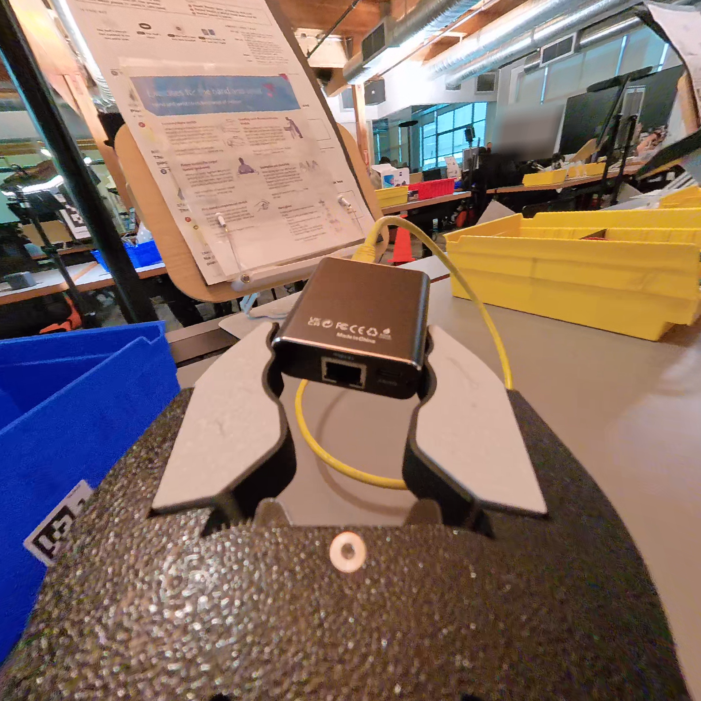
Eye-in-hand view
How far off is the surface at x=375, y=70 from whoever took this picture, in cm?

493.2 cm from the camera.

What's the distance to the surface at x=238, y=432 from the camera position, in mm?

75 mm from the camera.

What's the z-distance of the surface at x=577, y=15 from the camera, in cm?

Around 450.5 cm.

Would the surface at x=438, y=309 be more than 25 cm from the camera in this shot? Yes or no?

yes

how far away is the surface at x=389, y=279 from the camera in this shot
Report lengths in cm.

12.5 cm.

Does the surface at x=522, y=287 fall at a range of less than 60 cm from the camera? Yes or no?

yes

